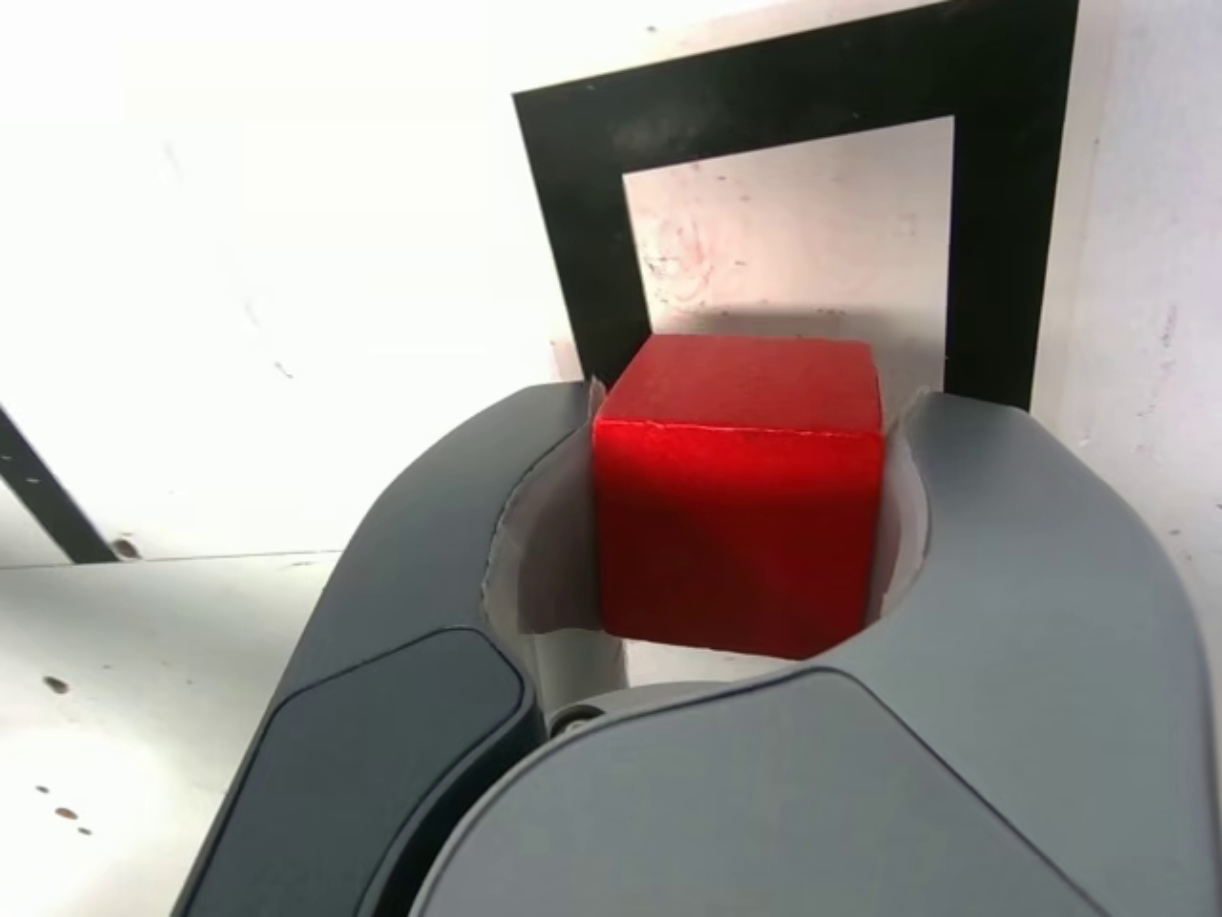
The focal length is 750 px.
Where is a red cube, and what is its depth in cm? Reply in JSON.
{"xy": [736, 518], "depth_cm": 10.6}
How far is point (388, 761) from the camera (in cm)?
6.4
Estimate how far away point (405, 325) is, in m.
0.174
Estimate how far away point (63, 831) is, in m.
0.377
